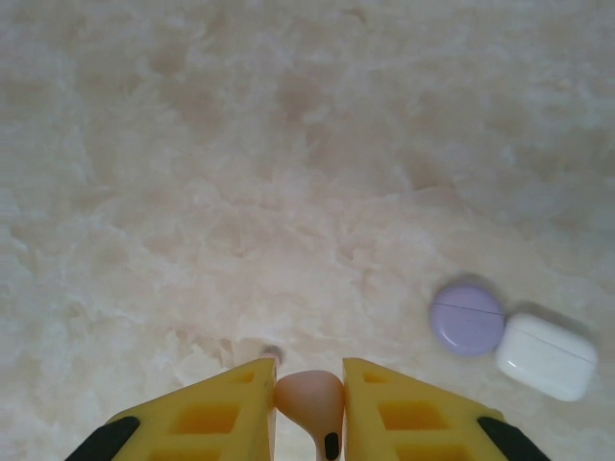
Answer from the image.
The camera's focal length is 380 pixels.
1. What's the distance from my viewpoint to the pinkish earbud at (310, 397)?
Around 8.5 cm.
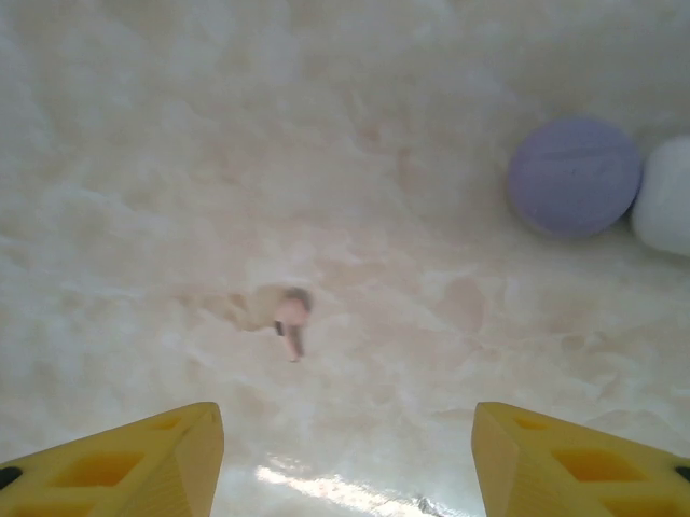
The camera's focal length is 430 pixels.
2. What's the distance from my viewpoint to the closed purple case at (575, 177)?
Around 16.7 cm.
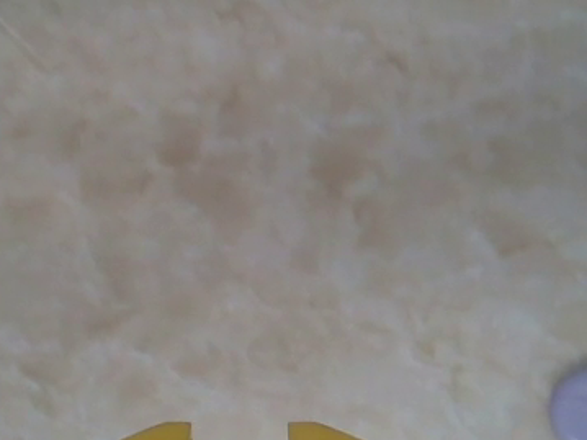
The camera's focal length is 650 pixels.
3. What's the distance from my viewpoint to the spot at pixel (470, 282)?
Around 40.9 cm.
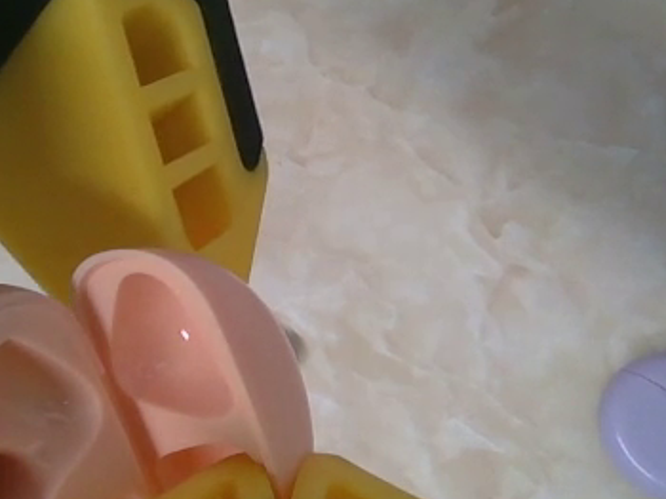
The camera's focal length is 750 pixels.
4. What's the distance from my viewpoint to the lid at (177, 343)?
Around 8.5 cm.
